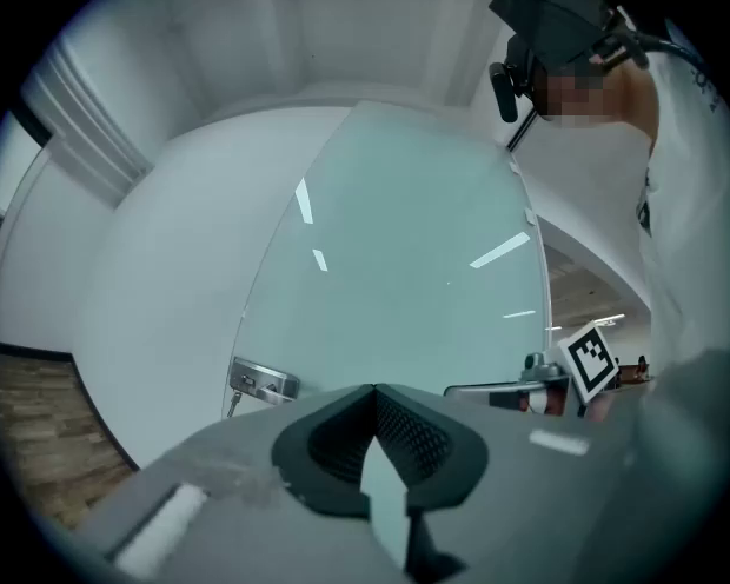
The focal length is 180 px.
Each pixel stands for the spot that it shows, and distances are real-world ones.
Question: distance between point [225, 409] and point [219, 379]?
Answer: 7.6 cm

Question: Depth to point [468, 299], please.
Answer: 44.6 cm

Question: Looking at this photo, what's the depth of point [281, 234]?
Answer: 44.5 cm

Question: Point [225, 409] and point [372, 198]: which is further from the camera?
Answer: point [372, 198]

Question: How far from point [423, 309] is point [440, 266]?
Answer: 13.2 cm

